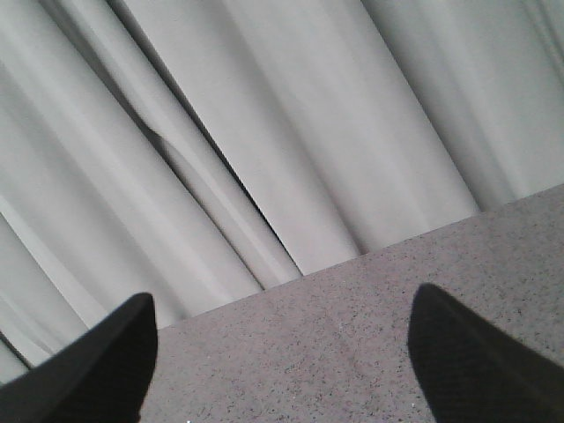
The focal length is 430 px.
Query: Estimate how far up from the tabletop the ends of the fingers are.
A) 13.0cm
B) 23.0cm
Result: B
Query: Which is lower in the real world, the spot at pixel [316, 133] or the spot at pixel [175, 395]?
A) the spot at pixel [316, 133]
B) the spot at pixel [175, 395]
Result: B
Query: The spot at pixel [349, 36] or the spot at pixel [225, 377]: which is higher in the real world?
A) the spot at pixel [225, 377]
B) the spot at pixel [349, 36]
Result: B
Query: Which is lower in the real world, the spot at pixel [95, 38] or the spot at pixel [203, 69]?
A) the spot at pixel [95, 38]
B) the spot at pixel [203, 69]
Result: B
